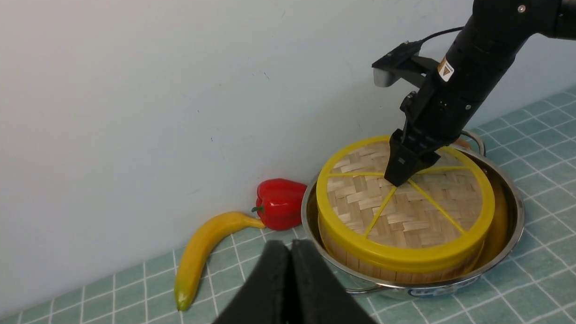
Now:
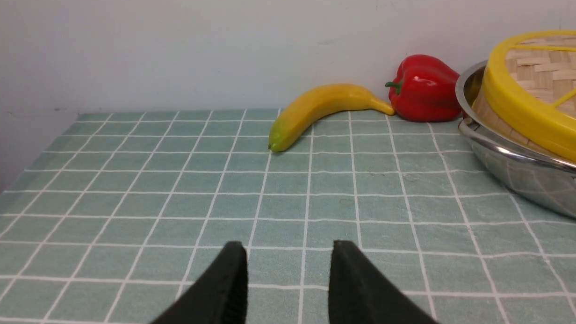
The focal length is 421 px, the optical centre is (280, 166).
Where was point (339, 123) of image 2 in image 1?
[227, 252]
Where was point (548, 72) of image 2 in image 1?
[356, 202]
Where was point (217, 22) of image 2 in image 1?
[93, 211]
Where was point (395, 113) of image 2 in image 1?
[266, 226]
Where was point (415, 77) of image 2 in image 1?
[271, 204]
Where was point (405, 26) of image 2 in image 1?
[250, 160]
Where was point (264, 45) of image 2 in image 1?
[141, 211]
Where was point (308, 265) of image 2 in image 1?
out of view
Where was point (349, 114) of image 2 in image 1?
[232, 237]
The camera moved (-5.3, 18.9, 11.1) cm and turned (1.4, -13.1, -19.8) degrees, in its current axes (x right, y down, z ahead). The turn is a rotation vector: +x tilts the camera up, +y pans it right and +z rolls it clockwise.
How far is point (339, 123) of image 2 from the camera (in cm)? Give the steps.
Same point in image 1: (227, 252)
Lens distortion: small
Corrected for the turn = (227, 252) rotated by (-1.4, 13.1, 19.8) degrees = (294, 255)
Parallax in y = 255 - 123 = 132 px
Pixels from centre = 255 - 166 = 89 px
Depth = (focal length * move down - pixels from centre * move ahead) / parallax = (421 * 18.9 - 89 * 11.1) / 132 = (7956.9 - 987.9) / 132 = 6969 / 132 = 52.8 cm
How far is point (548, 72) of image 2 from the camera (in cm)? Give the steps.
Same point in image 1: (356, 202)
Lens distortion: small
Corrected for the turn = (356, 202) rotated by (-1.4, 13.1, 19.8) degrees = (440, 258)
Parallax in y = 258 - 72 = 186 px
Pixels from centre = 258 - 166 = 92 px
Depth = (focal length * move down - pixels from centre * move ahead) / parallax = (421 * 18.9 - 92 * 11.1) / 186 = (7956.9 - 1021.2) / 186 = 6935.7 / 186 = 37.3 cm
